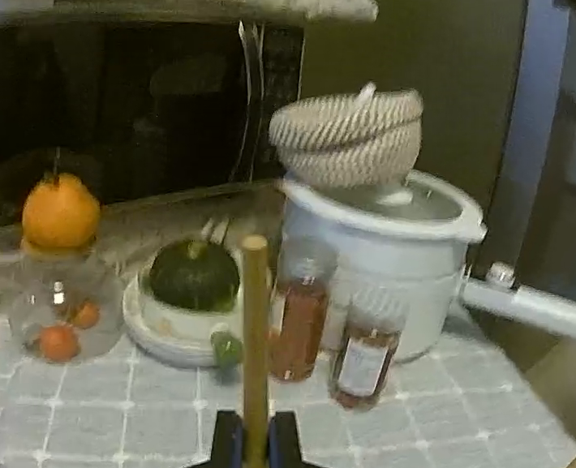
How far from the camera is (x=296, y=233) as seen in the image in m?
0.544

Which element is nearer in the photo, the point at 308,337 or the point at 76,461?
the point at 76,461

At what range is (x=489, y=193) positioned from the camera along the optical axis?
0.701m

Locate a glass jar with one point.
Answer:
[62, 309]

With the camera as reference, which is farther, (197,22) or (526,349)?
(526,349)

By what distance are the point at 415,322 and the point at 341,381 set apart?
0.116 metres

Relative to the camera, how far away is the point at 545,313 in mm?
526

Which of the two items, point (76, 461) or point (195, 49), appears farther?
point (195, 49)

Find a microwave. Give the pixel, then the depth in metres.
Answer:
(122,118), 0.555 metres

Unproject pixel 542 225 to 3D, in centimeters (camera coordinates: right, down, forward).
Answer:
(39.7, -2.3, 70.9)

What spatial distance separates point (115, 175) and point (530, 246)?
59.9 centimetres

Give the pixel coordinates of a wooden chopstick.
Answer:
(252,320)

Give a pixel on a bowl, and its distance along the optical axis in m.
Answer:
(184, 323), 0.486 m

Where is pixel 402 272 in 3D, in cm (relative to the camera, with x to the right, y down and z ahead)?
(11.6, 3.7, 49.6)

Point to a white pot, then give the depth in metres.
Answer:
(382, 272), 0.496 metres

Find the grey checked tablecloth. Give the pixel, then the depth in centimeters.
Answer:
[114,442], 39.9 centimeters

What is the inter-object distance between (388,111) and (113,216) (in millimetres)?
357

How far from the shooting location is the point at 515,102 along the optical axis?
2.102 feet

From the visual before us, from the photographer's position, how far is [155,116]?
0.581m

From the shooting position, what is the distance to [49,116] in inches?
19.48

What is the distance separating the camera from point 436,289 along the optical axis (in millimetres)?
524

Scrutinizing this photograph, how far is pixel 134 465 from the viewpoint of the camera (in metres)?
0.378

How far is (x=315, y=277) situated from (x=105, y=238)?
11.64 inches
